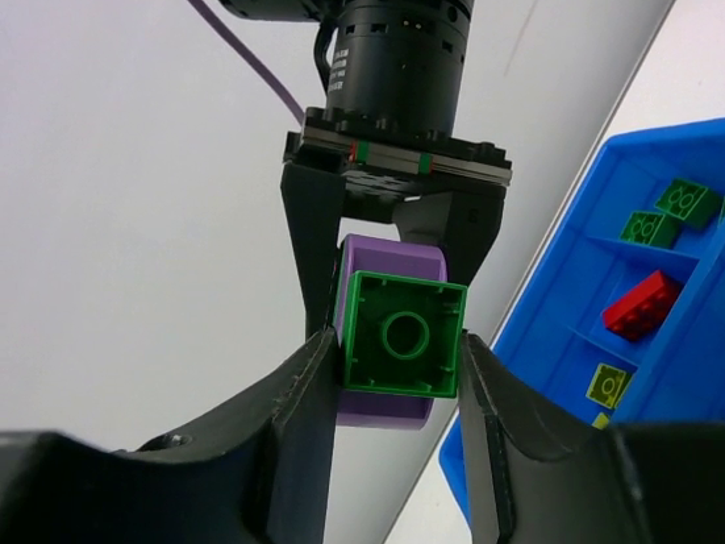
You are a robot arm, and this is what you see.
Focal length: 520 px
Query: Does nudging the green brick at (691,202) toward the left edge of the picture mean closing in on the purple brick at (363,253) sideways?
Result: yes
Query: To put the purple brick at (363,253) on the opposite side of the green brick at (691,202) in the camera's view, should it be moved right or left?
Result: right
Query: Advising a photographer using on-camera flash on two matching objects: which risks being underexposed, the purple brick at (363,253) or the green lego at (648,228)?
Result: the green lego
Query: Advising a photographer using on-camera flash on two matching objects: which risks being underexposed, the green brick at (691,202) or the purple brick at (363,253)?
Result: the green brick
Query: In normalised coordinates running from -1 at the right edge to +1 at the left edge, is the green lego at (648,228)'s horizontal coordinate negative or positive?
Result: negative
